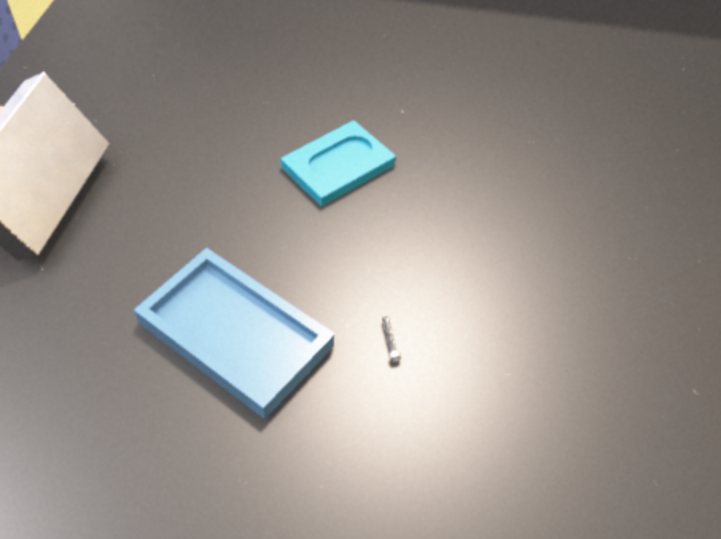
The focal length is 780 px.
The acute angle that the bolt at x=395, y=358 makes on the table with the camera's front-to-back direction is 13 deg.
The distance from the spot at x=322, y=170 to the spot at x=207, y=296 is 0.14 m.
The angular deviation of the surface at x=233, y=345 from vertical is 90 deg.
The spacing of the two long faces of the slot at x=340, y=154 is 0.03 m.
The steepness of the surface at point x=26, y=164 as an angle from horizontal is 59 deg.
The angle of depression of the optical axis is 52 deg.
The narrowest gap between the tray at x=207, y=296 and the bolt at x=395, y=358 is 0.03 m.
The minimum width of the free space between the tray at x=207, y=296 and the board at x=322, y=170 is 0.09 m.
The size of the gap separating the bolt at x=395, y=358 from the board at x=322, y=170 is 0.11 m.
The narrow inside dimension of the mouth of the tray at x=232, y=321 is 0.05 m.
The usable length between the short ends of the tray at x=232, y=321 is 0.10 m.
